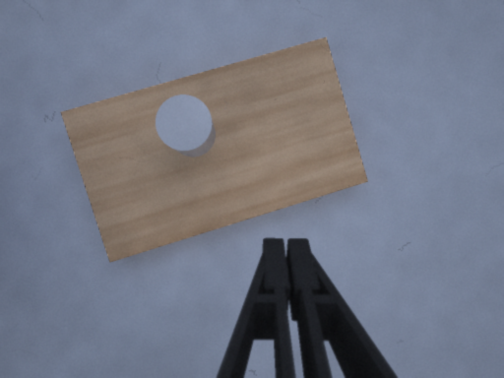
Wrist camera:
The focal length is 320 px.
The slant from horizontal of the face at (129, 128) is 0 deg.
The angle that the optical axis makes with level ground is 86 deg.
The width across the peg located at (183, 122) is 2.0 cm.
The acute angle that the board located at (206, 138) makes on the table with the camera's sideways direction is 17 deg.
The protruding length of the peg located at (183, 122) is 2.9 cm.
